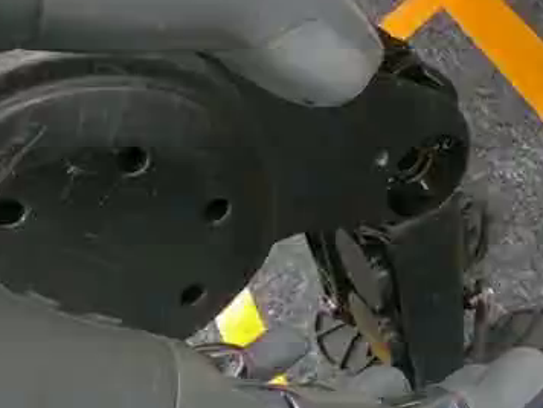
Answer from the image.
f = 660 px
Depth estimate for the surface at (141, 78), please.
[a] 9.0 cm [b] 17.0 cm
[b]
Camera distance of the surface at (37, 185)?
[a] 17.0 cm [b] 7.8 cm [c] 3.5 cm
[a]
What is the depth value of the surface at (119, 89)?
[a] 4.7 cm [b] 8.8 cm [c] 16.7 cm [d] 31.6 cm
[c]
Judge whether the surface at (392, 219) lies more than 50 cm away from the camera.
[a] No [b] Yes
[a]
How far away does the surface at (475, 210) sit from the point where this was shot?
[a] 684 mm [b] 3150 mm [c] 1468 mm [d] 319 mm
[a]
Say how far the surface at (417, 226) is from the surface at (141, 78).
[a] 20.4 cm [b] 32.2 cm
[a]
